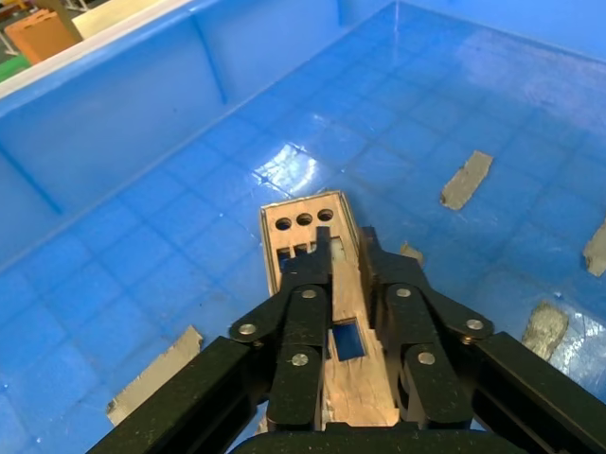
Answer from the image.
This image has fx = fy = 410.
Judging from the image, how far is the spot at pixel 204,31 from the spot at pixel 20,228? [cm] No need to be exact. 14 centimetres
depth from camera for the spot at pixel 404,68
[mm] 279 millimetres
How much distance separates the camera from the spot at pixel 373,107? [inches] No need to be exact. 10 inches
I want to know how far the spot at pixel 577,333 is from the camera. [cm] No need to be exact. 16 centimetres
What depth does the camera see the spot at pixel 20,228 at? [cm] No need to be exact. 21 centimetres
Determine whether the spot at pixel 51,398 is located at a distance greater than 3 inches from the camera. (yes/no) Yes
